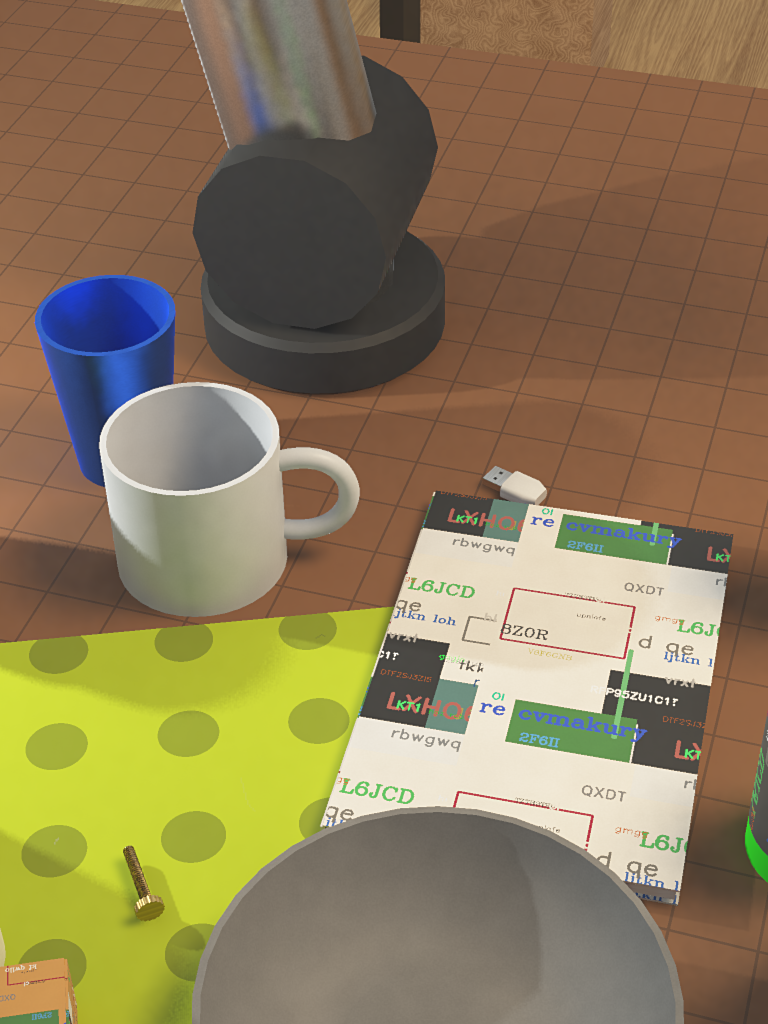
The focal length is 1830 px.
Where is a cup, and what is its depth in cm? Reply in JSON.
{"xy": [105, 375], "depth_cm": 88.5}
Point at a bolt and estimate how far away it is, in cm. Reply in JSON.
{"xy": [147, 901], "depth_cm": 73.5}
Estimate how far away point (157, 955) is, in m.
0.73
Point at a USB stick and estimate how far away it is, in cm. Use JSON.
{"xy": [515, 486], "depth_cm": 92.9}
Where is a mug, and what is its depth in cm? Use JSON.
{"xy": [213, 526], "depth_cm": 83.8}
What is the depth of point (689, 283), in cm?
107.7
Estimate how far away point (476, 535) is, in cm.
89.9
